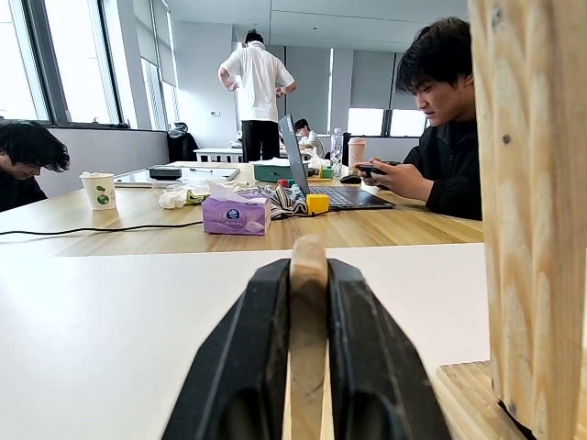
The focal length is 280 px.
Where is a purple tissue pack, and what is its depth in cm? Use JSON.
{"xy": [225, 215], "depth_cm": 45.3}
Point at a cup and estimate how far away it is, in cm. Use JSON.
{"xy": [98, 183], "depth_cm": 56.6}
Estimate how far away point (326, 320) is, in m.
0.084
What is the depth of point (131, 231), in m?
0.437
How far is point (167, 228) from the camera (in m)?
0.453
